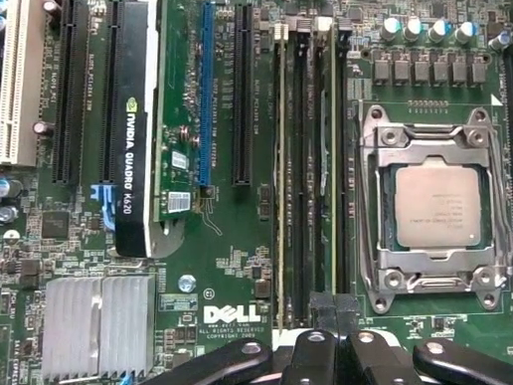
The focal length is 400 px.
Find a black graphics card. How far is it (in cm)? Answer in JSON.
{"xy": [132, 114], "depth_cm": 12.4}
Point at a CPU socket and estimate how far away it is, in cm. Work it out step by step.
Position in the image: (439, 204)
Edge pixels: (431, 125), (435, 293)
Size in the image = √((435 - 431)² + (293 - 125)²) = 168 px
True size ≈ 8.4 cm
Distance from the camera = focal length × true size / size in the image = 400 × 8.4 / 168 = 20.0 cm
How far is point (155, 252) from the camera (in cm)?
12.8
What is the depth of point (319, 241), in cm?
19.2
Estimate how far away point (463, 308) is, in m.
0.197
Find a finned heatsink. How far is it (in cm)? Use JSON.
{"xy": [96, 323], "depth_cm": 17.1}
